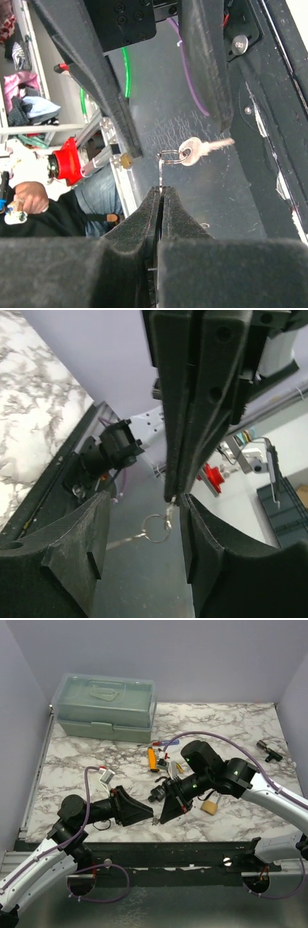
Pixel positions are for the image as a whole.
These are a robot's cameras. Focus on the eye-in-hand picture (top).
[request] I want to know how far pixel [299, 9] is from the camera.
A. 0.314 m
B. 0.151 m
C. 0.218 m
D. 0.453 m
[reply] A
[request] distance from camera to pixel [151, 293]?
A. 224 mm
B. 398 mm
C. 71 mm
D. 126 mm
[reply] C
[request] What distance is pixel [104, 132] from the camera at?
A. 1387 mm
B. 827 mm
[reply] B
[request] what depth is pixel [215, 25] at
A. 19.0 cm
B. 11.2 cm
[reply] B
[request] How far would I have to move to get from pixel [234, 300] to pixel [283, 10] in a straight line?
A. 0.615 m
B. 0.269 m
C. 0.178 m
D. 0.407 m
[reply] D
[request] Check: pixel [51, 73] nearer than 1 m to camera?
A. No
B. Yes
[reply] A
